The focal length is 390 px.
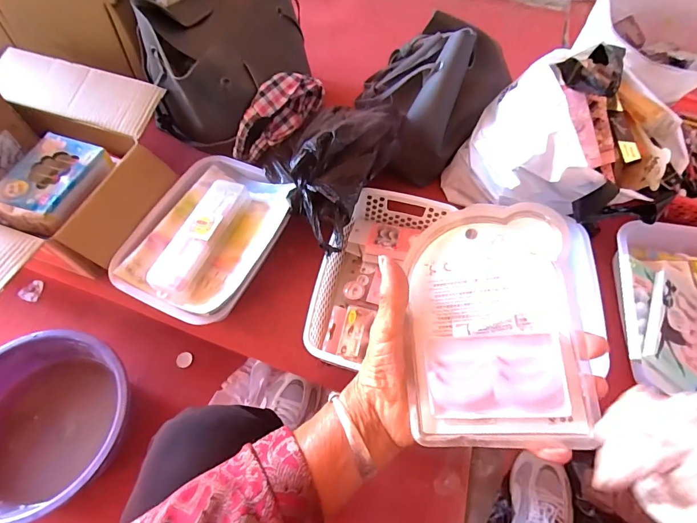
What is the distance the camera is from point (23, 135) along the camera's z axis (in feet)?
2.248

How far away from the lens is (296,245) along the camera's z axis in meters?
0.702

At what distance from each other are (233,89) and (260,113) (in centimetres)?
5.7

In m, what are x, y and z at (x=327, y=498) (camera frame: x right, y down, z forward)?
(-0.013, 0.153, 0.251)

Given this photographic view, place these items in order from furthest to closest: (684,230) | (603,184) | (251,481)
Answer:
(684,230)
(603,184)
(251,481)

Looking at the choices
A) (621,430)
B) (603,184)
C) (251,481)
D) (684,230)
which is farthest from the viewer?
(684,230)

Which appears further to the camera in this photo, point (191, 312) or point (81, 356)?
point (81, 356)

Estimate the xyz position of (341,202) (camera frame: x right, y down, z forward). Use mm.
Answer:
(-11, -89, 591)

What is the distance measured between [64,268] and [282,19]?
60.2 cm

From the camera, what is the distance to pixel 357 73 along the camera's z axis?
1.065m

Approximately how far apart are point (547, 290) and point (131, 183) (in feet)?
2.218

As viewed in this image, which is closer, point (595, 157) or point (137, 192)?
point (595, 157)

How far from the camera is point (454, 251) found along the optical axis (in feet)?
0.876

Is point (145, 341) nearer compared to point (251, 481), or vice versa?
point (251, 481)

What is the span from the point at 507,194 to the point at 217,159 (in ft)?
1.679

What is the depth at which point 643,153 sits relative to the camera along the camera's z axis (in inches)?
22.71

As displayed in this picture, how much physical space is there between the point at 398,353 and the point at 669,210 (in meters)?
0.742

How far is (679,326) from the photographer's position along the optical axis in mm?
536

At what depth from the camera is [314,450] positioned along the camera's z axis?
0.824 feet

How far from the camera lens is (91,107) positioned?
691 millimetres

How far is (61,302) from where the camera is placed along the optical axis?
90.0 cm

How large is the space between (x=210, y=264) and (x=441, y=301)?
1.426ft

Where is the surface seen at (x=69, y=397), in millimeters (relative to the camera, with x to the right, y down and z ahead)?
(-513, 250, 713)
